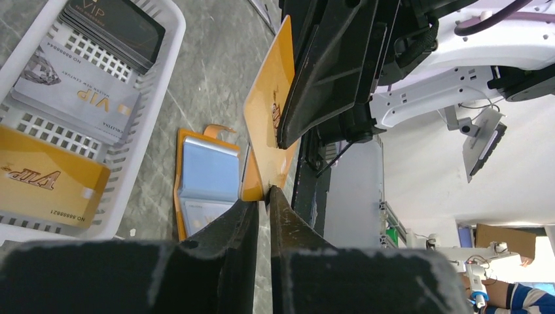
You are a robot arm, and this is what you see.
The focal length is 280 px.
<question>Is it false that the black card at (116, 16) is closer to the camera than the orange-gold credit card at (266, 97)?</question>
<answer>yes</answer>
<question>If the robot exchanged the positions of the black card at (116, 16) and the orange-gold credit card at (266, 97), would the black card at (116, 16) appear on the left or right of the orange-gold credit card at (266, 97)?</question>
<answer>right</answer>
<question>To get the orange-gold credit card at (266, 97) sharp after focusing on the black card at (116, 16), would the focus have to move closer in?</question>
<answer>yes</answer>
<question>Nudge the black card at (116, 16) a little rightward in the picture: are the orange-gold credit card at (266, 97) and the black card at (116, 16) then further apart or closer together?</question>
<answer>closer together</answer>
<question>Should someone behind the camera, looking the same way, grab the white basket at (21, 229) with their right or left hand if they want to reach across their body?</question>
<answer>right</answer>
